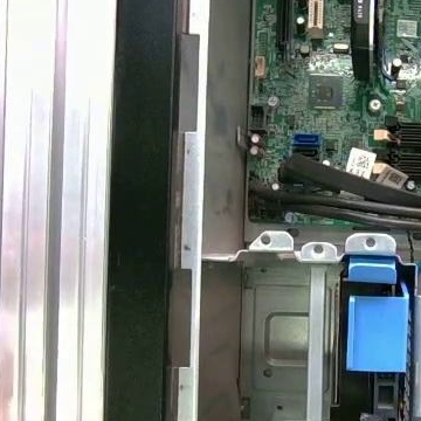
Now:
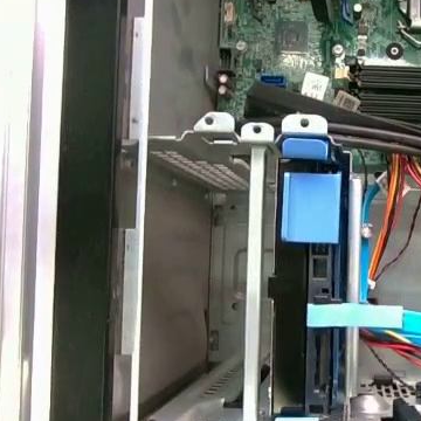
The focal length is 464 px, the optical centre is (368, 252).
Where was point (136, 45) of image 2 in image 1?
[187, 162]
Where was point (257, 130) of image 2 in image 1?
[319, 249]
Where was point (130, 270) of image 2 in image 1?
[184, 412]
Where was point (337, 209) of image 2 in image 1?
[405, 337]
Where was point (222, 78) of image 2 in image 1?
[254, 138]
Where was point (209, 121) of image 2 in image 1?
[266, 239]
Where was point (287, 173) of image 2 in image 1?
[352, 297]
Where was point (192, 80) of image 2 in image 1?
[226, 148]
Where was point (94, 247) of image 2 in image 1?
[146, 394]
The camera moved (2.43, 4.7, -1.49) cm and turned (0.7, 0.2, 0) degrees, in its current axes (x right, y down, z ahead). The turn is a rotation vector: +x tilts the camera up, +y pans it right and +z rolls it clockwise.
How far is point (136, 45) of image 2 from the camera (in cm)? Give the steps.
In image 1: (187, 162)
Lens distortion: small
Without the rotation = (187, 162) rotated by (-0.7, -0.2, 0) degrees = (186, 168)
Parallax in y = 168 - 45 = 123 px
Pixels from centre = 168 - 252 = -84 px
Depth = (focal length * move down - pixels from centre * move ahead) / parallax = (464 * 4.7 - (-84) * (-1.49)) / 123 = (2180.8 - 125.16) / 123 = 2055.64 / 123 = 16.7 cm
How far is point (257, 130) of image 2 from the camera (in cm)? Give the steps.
In image 1: (319, 249)
Lens distortion: small
Without the rotation = (319, 249) rotated by (-0.7, -0.2, 0) degrees = (317, 255)
Parallax in y = 255 - 130 = 125 px
Pixels from centre = 255 - 252 = 3 px
Depth = (focal length * move down - pixels from centre * move ahead) / parallax = (464 * 4.7 - 3 * (-1.49)) / 125 = (2180.8 - (-4.47)) / 125 = 2185.27 / 125 = 17.5 cm
